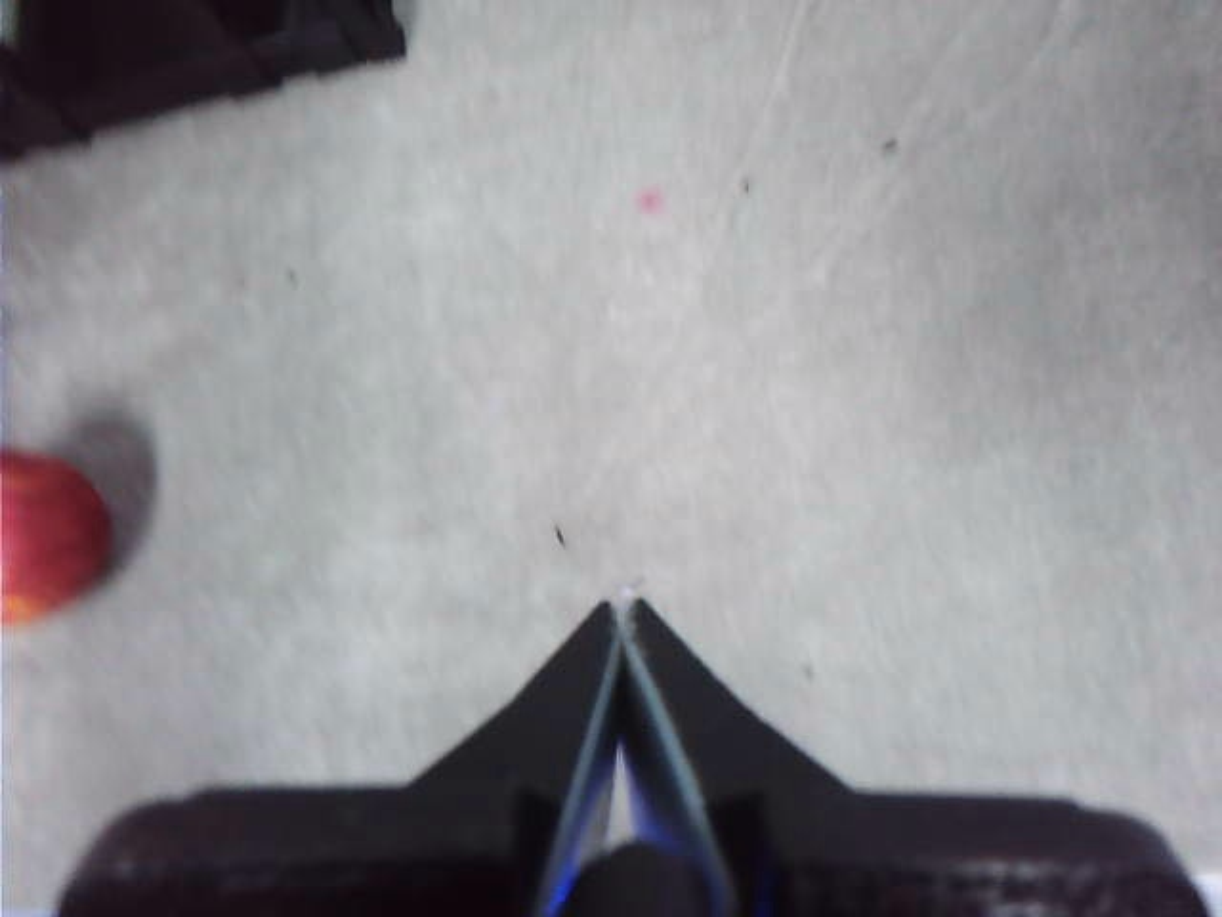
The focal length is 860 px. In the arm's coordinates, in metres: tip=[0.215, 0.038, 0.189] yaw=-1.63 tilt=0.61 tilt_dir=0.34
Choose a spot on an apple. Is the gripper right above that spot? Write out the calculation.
Apple: at (52, 514)
Spot straight below the gripper: (754, 620)
Error right in the image ≈ -0.272 m
Error up in the image ≈ 0.039 m
Image right, in the arm's axes = (cos(yaw), sin(yaw)) = (cos(-1.63), sin(-1.63)) = (-0.059, -0.998)
Image up, in the arm's axes = (-sin(yaw), cos(yaw)) = (0.998, -0.059)
Move = error right × image right + error up × image up = -0.272 × (-0.059, -0.998) + 0.039 × (0.998, -0.059) = (0.055, 0.269) m
New position = tip + move = (0.215, 0.038) + (0.055, 0.269) = (0.270, 0.307) m
Length of the move = √(0.055² + 0.269²) = 0.275 m
Lined up (within 0.02 m)? 0.275 ≥ 0.02, so no
